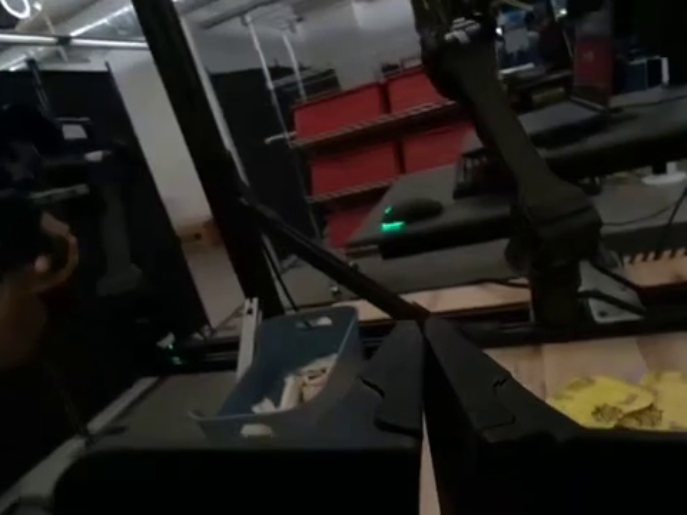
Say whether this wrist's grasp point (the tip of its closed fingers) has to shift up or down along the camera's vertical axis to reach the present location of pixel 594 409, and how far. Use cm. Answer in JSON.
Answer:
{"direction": "down", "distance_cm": 10.8}

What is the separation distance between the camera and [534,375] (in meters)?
0.465

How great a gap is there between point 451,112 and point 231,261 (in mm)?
2034

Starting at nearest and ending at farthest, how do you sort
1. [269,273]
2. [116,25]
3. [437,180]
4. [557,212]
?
[557,212], [269,273], [437,180], [116,25]

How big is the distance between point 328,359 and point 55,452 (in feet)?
7.206

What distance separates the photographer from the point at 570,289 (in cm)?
48.7

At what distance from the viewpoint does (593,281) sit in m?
0.545

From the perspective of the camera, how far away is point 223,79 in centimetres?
290.1

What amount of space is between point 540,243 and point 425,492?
259mm

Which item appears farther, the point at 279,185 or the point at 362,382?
the point at 279,185

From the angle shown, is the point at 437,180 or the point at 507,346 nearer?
the point at 507,346

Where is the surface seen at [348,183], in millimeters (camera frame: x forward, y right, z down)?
(2680, 32, -424)

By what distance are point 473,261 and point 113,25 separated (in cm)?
453.0

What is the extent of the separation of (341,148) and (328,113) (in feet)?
0.653

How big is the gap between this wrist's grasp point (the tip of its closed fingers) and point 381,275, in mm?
773

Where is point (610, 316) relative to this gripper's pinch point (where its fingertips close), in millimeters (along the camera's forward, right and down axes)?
(375, 272, 45)

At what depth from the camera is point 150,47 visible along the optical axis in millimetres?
527

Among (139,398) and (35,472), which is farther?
(139,398)

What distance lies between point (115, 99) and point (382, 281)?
255.7 centimetres

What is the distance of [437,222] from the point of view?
0.861 m

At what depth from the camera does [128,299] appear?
0.705 meters

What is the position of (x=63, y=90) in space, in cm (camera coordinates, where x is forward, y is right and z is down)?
(242.4, -142.7, -85.1)

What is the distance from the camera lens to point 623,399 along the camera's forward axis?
37.3 centimetres

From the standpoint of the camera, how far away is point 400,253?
895mm

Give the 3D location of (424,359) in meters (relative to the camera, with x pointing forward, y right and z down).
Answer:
(0.084, 0.015, 0.019)

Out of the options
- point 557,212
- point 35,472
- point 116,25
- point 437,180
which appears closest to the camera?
point 557,212

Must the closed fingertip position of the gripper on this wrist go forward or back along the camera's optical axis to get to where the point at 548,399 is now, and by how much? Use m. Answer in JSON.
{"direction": "forward", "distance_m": 0.302}
